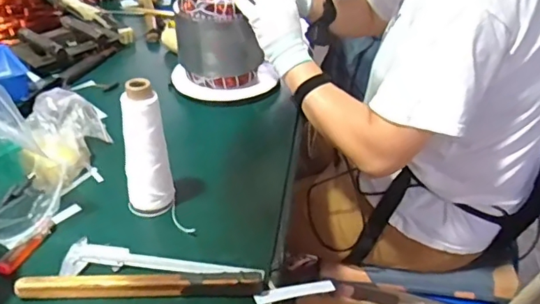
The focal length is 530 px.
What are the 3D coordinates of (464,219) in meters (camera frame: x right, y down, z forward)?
(0.344, 0.120, 0.938)

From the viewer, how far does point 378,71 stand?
3.041 feet

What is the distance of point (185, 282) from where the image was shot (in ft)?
1.880

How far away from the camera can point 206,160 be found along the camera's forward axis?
889 mm

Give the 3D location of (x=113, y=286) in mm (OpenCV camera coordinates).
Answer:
(-168, 144, 568)

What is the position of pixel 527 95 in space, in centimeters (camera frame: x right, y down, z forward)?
(39.8, -8.7, 81.9)

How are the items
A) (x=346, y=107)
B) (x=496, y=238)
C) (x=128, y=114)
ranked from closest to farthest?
1. (x=128, y=114)
2. (x=346, y=107)
3. (x=496, y=238)

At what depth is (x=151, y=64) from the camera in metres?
1.162

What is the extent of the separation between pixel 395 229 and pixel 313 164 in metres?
0.289

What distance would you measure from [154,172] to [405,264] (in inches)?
22.00

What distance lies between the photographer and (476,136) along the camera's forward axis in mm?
840

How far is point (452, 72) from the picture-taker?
73.4 cm

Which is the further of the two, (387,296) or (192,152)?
(387,296)

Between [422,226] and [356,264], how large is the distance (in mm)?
150

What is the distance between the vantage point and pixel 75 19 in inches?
48.46

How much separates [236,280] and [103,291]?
141 millimetres

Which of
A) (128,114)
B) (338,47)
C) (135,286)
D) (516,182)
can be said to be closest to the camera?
(135,286)

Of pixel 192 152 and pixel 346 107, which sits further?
pixel 192 152

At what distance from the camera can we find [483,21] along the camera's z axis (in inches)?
28.42

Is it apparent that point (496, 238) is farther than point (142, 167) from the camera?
Yes

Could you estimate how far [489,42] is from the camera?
0.728 m

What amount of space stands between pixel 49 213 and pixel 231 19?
0.445 meters

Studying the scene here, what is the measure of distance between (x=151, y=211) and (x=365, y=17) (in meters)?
0.755
